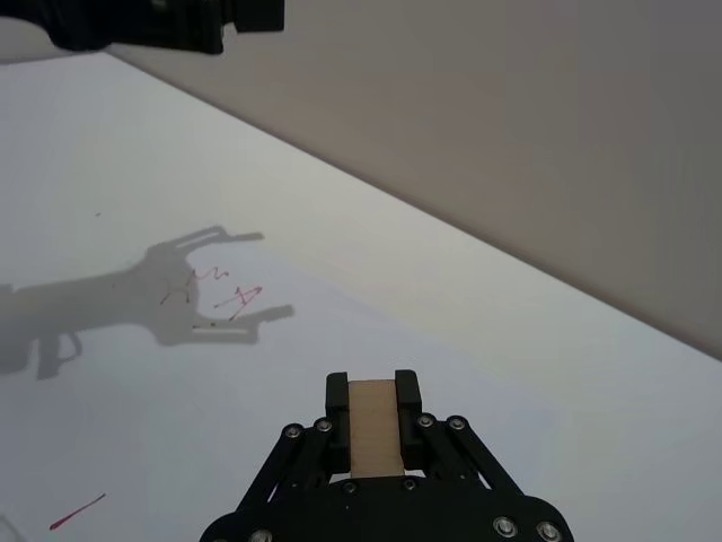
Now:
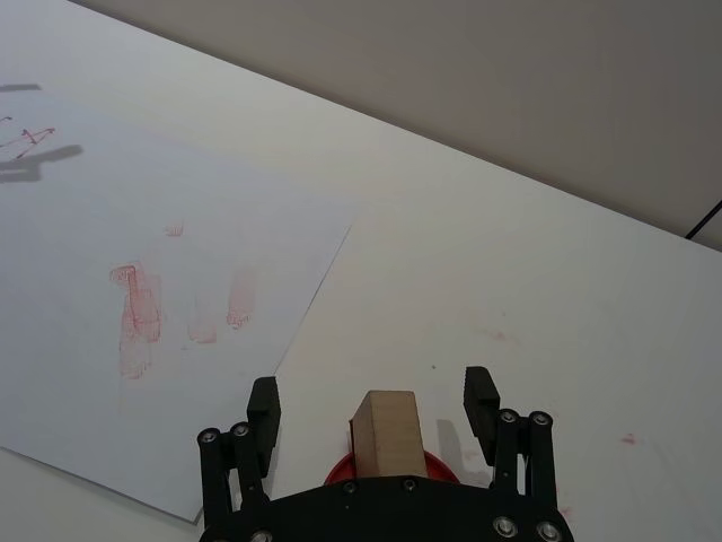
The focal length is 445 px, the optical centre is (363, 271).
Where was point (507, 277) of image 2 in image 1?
out of view
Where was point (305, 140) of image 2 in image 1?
[493, 322]
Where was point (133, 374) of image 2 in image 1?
out of view
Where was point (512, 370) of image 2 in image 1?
out of view
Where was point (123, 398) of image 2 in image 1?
out of view
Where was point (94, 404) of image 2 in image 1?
out of view
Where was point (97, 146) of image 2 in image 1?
[297, 311]
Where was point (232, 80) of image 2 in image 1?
[420, 241]
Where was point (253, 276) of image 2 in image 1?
hidden
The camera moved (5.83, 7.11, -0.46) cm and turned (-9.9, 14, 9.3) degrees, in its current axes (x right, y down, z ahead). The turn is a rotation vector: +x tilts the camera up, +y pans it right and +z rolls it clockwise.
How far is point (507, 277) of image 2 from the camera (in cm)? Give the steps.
Match in image 1: out of view, so can't triangulate
Depth ~ 29.2 cm
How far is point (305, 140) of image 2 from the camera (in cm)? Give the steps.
Match in image 1: (493, 322)
Lens distortion: small
Corrected for the turn = (493, 322) rotated by (9.9, -14, -9.3) degrees = (381, 232)
Disparity in y = 232 - 140 = 92 px
Pixels from centre = 232 - 271 = -39 px
Depth = (focal length * move down - pixels from centre * move ahead) / disparity = (445 * 7.11 - (-39) * (-0.46)) / 92 = (3163.95 - 17.94) / 92 = 3146.01 / 92 = 34.2 cm
